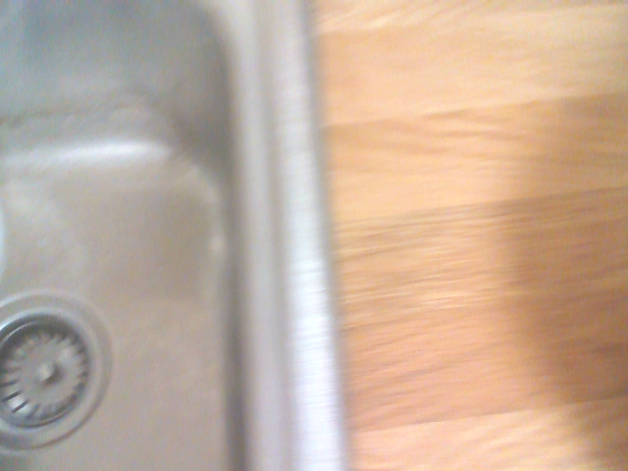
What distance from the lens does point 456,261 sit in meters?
0.282

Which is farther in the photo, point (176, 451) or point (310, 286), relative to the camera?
point (176, 451)

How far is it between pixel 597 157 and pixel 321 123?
13.6 centimetres

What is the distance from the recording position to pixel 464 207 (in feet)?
0.944

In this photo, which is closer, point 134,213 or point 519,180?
point 519,180

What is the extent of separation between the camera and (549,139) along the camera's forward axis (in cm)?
29.5

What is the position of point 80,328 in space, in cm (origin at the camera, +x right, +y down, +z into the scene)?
(-18.0, 7.6, 46.0)

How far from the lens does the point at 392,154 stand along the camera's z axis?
0.292 m

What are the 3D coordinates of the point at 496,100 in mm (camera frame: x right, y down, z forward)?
(90, -65, 299)

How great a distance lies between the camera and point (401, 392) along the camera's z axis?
10.61 inches

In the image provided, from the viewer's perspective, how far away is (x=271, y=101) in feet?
0.969

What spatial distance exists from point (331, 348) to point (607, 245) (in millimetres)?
141

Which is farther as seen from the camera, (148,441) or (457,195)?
(148,441)

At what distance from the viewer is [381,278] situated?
0.280 meters

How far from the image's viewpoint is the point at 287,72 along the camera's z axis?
0.297 metres

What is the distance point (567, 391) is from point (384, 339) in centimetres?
8.5

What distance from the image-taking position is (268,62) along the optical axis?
0.300 m

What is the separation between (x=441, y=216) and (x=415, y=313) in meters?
0.048

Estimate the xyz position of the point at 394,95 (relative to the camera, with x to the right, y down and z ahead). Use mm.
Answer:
(40, -67, 298)

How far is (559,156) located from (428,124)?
0.066 metres

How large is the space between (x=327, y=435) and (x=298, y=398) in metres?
0.020
